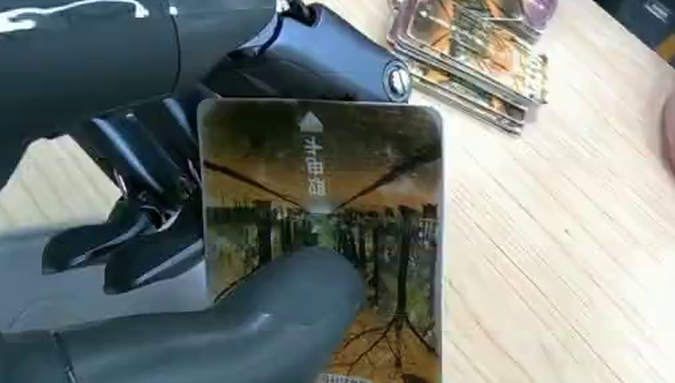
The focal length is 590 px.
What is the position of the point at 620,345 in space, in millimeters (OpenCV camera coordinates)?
(126, 69, 254)

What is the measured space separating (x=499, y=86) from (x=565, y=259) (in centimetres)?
9.7

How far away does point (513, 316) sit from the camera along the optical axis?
244 mm

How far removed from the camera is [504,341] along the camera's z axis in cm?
23.6

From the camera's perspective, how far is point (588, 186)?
30.6 centimetres

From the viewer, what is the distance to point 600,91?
35.8cm

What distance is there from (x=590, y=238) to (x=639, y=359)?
61 millimetres

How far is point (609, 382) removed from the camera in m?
0.242

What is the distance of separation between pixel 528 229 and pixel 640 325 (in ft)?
0.221

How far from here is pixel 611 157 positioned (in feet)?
1.068

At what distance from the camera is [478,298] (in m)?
0.243

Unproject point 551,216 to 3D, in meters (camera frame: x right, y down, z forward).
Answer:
(0.106, 0.012, 0.285)

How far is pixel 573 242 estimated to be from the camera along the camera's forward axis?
0.917 ft

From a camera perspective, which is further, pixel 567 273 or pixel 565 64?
pixel 565 64

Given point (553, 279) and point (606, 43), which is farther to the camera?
point (606, 43)

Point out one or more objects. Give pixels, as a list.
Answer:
- card (330, 242)

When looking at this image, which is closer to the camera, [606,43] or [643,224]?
[643,224]

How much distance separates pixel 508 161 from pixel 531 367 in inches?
4.20
